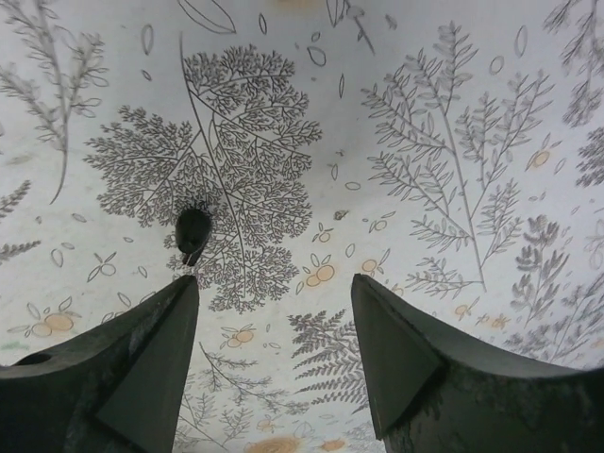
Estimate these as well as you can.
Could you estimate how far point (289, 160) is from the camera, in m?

approximately 0.167 metres

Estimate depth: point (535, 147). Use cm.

approximately 19.8 centimetres

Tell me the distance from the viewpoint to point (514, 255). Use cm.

approximately 24.5 centimetres

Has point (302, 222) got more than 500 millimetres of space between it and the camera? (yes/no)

no

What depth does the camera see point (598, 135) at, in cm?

approximately 20.3 centimetres

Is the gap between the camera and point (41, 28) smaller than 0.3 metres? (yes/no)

yes

